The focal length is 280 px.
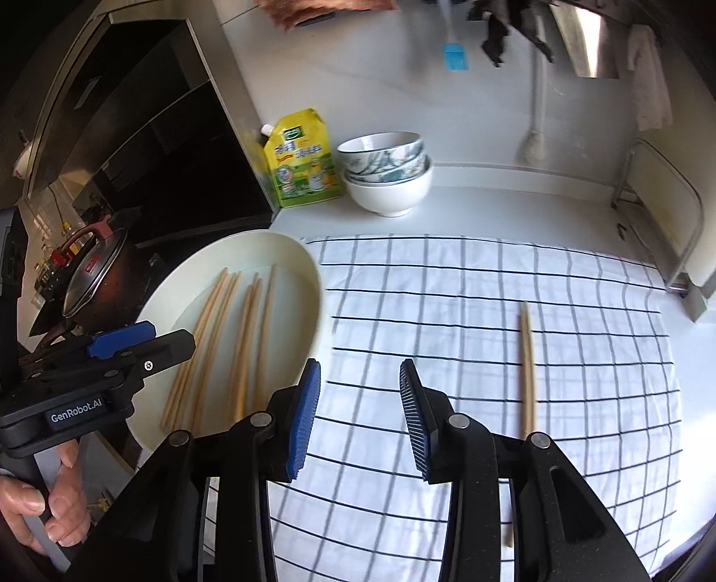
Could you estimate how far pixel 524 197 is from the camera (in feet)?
1.262

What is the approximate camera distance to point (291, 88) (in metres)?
0.344

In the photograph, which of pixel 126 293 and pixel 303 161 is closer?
pixel 126 293

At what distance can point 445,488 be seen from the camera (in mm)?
189

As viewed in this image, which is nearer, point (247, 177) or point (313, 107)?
point (313, 107)

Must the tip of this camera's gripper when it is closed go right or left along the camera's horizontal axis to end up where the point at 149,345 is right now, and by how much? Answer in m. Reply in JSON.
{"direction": "left", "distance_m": 0.113}

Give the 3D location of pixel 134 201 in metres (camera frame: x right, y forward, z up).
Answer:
(-0.585, 0.496, 0.269)

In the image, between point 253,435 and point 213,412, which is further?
point 213,412

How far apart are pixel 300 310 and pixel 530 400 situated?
0.850 ft

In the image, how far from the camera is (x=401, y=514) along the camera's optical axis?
0.183m

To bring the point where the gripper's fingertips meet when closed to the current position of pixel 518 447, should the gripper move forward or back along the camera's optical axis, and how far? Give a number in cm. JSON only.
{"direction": "back", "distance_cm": 6.3}

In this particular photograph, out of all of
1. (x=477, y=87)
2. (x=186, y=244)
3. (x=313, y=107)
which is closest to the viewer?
(x=477, y=87)

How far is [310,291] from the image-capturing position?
0.318 meters

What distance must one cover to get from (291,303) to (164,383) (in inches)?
8.16

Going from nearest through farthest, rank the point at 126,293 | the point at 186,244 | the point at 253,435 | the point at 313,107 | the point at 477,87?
the point at 253,435, the point at 477,87, the point at 126,293, the point at 313,107, the point at 186,244

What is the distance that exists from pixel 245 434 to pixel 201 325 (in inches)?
11.96

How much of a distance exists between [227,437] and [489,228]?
0.399m

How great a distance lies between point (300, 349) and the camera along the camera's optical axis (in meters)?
0.276

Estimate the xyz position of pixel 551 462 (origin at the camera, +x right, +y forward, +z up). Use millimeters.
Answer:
(53, 53, -43)

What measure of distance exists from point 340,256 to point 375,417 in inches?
8.45

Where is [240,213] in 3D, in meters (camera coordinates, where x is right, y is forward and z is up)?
(-0.238, 0.491, 0.183)

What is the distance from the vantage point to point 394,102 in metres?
0.342

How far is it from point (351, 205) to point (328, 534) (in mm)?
466

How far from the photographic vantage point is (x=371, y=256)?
13.86 inches

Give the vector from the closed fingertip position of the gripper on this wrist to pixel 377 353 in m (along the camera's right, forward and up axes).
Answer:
(0.018, 0.151, -0.013)

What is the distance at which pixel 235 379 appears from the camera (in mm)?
269

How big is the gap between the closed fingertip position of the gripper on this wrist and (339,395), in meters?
0.144
